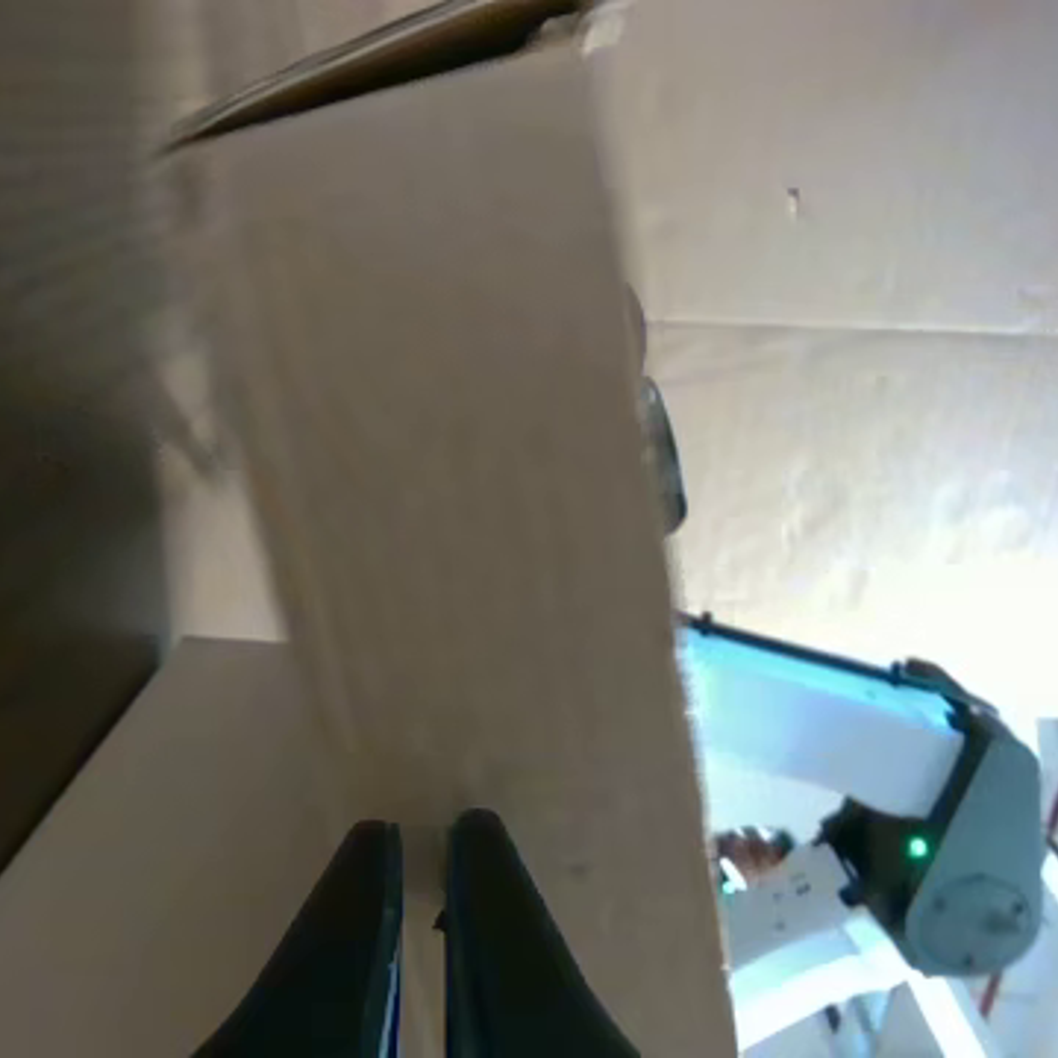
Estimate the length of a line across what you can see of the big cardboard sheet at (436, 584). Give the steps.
Actual size ≈ 4.4 cm
Edges: (285, 611), (659, 547)
Size in the image = √((659 - 285)² + (611 - 547)²) = 379 px
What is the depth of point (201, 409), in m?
0.330
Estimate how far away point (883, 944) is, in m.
0.456
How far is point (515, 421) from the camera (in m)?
0.106
